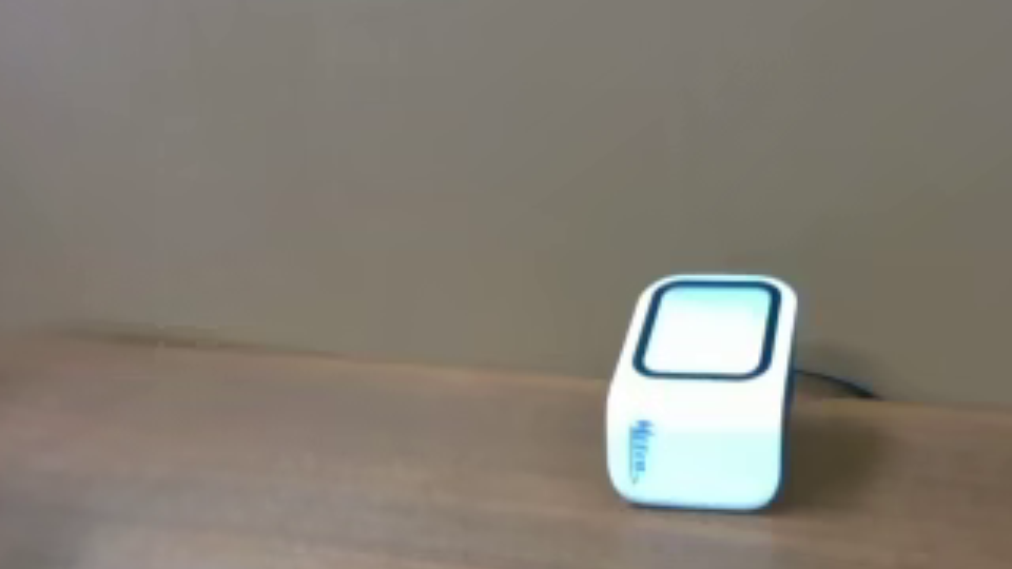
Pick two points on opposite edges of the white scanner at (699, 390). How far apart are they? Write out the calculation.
Physical size ≈ 9.0 cm
Opposite edges: (612, 385), (789, 396)
Apparent size = √((789 − 612)² + (396 − 385)²) = 177 px
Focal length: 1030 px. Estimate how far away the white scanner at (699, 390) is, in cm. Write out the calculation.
Distance = focal length × physical size / apparent size = 1030 × 9.0 / 177 = 52.4 cm
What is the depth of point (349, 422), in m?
0.66
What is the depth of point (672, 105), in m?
0.61
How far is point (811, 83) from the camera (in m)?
0.58
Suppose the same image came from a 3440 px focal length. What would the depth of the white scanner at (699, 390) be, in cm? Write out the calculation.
Distance = focal length × physical size / apparent size = 3440 × 9.0 / 177 = 174.9 cm
